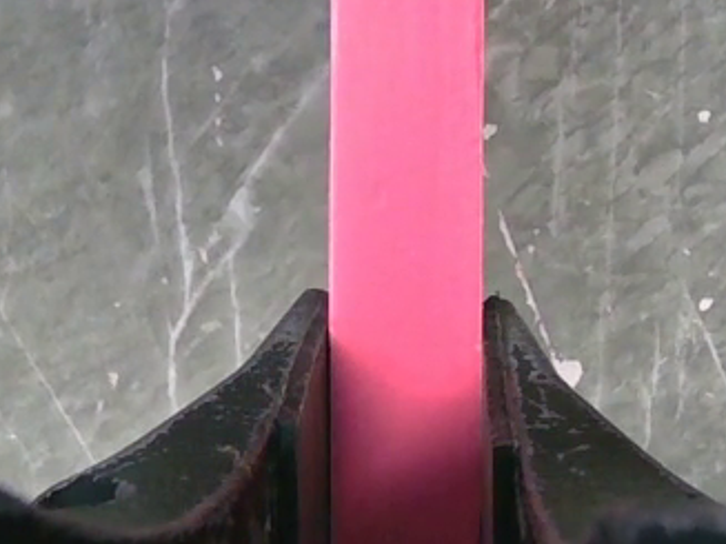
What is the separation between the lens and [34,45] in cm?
43.0

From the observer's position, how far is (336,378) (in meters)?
0.11

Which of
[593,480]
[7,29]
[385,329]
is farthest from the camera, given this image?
[7,29]

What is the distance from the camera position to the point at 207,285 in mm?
448

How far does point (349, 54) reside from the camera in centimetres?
11.2

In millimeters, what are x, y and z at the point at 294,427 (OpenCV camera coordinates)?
(-6, 15, 97)

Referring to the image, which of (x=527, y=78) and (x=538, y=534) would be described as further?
(x=527, y=78)

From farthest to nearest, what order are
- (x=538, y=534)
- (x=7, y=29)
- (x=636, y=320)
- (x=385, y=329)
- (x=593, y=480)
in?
(x=636, y=320) → (x=7, y=29) → (x=385, y=329) → (x=593, y=480) → (x=538, y=534)

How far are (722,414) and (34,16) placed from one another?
1.249 feet

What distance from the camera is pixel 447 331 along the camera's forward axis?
0.12 meters

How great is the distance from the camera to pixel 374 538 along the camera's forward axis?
92 mm

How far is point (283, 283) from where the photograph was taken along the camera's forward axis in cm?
45.1

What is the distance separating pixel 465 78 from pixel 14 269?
0.37 meters

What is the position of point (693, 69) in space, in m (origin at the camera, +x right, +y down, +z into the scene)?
(0.167, -0.102, 0.463)

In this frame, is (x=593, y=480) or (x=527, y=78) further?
(x=527, y=78)

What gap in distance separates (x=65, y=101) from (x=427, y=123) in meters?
0.35

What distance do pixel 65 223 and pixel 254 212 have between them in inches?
3.24

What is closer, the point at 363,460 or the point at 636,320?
the point at 363,460

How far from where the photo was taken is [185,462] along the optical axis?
87mm

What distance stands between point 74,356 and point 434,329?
1.166ft

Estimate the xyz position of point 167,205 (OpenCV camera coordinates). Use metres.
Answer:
(-0.087, -0.031, 0.442)

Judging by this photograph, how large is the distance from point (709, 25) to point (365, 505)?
17.30 inches

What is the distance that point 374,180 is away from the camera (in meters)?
0.11
